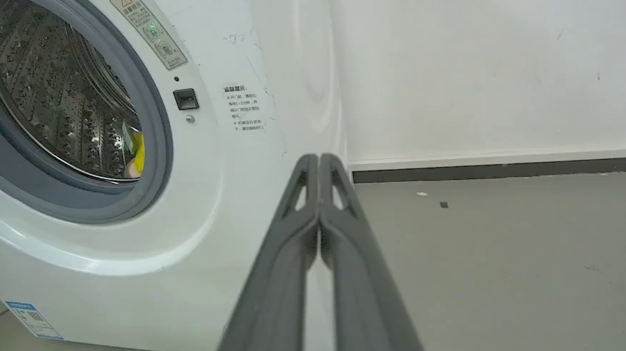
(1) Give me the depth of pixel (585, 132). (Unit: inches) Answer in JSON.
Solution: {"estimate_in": 31}
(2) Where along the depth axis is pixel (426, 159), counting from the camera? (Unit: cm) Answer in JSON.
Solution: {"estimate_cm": 90}
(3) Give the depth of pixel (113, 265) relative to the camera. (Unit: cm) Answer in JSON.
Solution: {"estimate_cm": 52}
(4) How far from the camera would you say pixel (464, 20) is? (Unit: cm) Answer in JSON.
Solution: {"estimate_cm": 71}
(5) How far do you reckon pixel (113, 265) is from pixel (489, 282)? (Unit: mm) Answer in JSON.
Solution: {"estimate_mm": 640}
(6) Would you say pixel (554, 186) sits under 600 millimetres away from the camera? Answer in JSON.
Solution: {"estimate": false}
